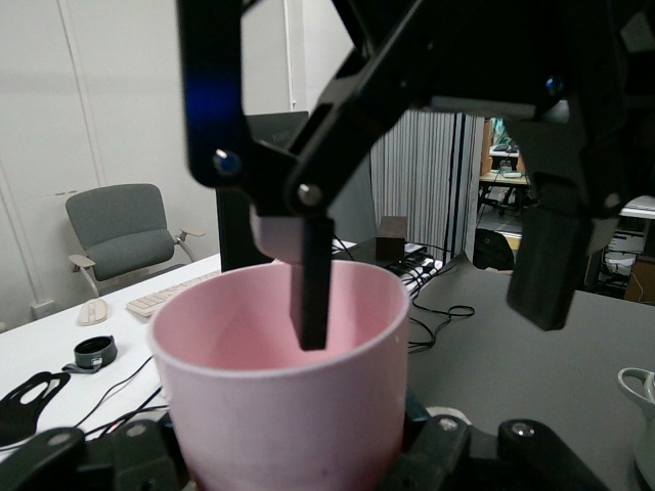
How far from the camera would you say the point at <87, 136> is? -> 1952mm
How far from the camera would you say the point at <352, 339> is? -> 139mm
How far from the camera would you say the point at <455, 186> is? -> 1160mm
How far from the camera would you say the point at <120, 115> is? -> 2055mm
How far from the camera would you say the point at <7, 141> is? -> 1713mm
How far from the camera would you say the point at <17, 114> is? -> 1720mm
